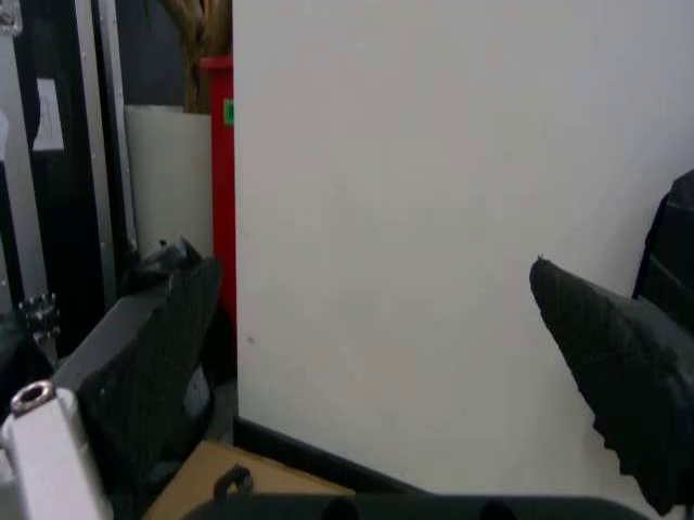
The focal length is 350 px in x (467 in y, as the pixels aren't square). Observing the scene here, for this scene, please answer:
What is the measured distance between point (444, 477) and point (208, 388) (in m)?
0.461

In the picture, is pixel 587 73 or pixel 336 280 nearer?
pixel 587 73

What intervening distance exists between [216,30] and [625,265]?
3.210 feet

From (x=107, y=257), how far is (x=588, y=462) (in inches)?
41.42

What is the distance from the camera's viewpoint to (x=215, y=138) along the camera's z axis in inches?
29.98

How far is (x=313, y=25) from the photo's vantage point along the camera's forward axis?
523 millimetres

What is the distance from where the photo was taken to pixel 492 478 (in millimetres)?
568

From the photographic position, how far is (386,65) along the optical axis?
50.1cm

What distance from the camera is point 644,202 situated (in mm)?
431

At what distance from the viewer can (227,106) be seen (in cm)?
74.6

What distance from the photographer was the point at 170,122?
84.0 cm

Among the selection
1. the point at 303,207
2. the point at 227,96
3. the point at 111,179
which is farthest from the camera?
the point at 111,179

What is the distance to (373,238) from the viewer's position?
0.557 metres

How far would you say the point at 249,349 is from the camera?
26.96 inches

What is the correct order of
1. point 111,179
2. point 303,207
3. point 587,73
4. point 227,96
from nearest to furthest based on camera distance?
point 587,73 < point 303,207 < point 227,96 < point 111,179

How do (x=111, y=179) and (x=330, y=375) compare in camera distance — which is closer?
(x=330, y=375)

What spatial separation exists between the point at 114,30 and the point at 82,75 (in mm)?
349

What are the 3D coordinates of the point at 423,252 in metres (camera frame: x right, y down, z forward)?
(0.120, -0.015, 0.536)

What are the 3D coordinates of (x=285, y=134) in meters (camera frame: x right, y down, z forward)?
(-0.095, -0.160, 0.573)

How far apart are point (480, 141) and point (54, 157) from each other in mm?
860

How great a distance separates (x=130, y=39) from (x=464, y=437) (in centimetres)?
121.8

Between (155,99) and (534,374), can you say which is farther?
(155,99)

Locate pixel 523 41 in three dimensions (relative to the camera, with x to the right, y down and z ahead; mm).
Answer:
(226, -213, 441)
